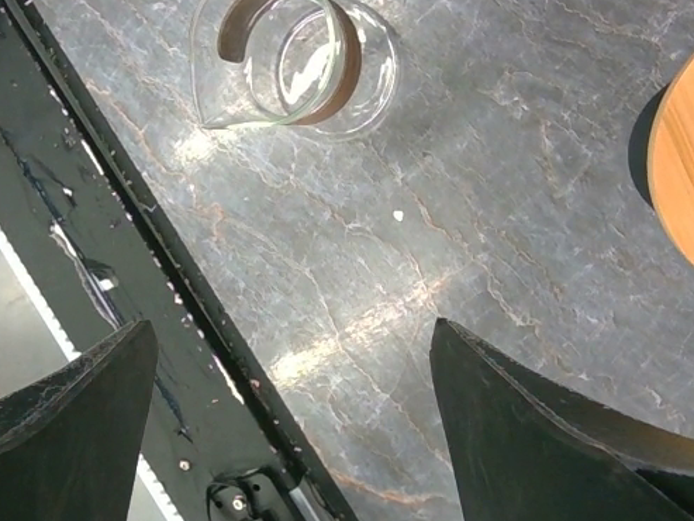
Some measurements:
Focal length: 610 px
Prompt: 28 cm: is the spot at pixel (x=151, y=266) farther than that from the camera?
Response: Yes.

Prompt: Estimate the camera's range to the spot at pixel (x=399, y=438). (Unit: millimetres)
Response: 441

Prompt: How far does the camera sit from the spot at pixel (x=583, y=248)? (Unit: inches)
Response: 15

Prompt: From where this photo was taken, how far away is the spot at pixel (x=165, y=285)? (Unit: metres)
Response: 0.46

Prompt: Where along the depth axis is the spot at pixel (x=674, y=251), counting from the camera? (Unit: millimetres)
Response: 373

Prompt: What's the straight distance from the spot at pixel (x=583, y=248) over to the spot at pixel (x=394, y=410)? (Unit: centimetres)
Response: 17

